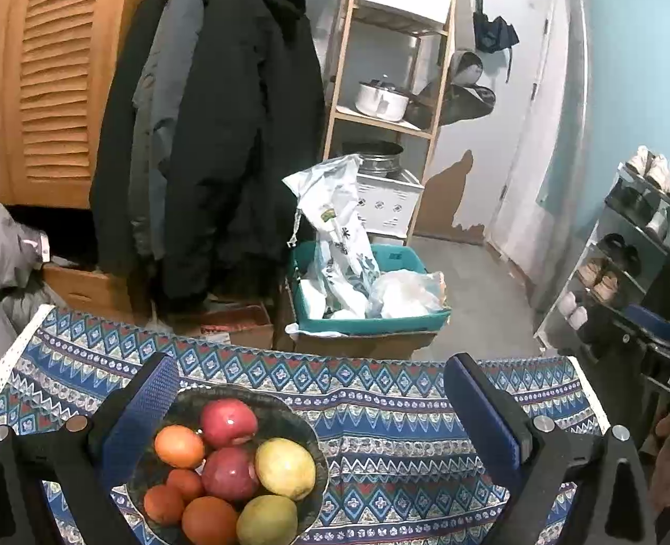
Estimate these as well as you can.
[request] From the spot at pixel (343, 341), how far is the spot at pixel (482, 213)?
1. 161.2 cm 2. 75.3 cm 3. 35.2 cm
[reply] 1
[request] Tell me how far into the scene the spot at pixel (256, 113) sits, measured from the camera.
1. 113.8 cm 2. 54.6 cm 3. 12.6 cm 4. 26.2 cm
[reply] 2
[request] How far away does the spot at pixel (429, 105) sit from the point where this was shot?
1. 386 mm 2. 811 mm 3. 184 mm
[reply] 2
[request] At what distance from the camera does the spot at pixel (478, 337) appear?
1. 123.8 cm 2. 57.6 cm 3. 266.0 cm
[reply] 1
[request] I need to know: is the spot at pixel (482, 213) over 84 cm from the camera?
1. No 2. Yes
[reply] 2
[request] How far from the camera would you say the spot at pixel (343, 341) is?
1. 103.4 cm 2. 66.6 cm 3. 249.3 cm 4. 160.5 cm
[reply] 2
